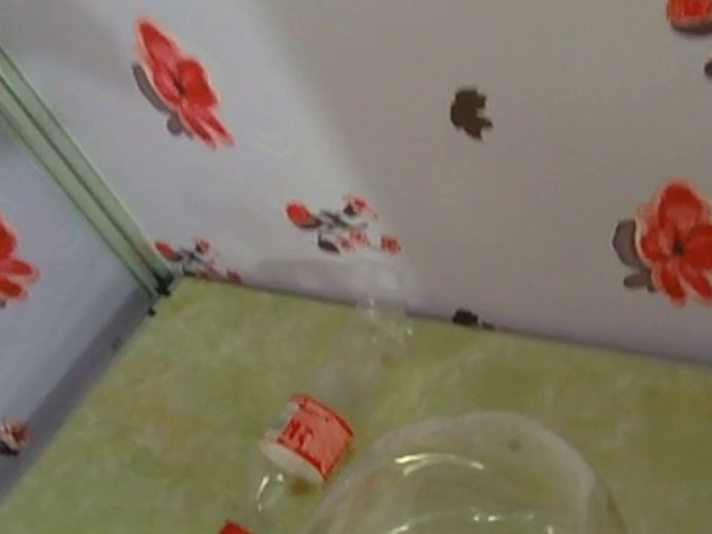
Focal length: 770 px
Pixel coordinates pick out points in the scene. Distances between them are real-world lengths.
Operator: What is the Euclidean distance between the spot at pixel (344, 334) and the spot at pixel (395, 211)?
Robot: ~15.0 cm
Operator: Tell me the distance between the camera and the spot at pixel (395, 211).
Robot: ~65.4 cm
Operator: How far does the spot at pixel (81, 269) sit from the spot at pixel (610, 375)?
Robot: ~57.7 cm
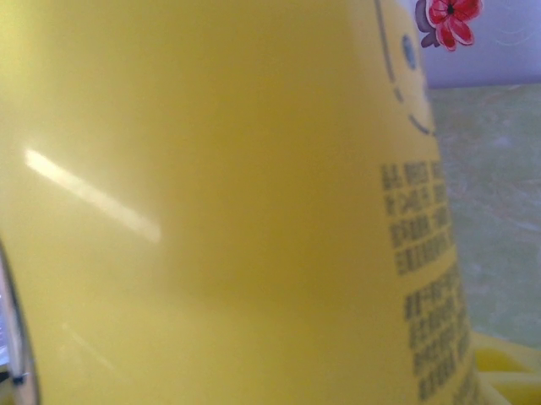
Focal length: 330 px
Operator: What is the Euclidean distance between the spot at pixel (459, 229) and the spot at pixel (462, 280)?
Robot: ~6.1 cm
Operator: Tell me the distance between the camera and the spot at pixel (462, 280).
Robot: ~32.7 cm
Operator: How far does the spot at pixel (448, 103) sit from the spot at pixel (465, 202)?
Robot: ~19.3 cm
